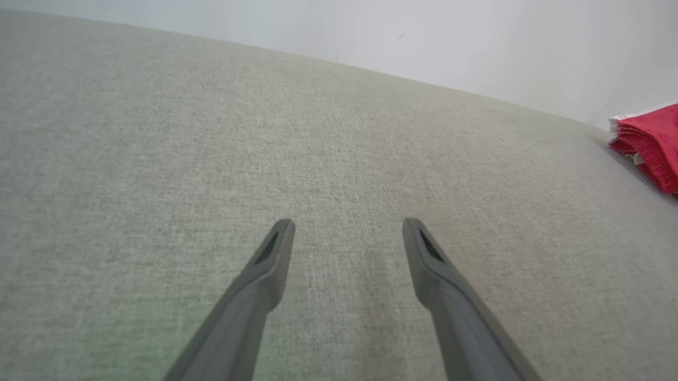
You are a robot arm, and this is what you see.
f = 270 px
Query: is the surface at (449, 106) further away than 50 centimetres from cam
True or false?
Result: false
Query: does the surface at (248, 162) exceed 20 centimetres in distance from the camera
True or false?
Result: false
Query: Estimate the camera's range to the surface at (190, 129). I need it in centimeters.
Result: 13.7 centimetres
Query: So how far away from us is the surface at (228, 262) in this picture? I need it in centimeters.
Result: 9.8 centimetres
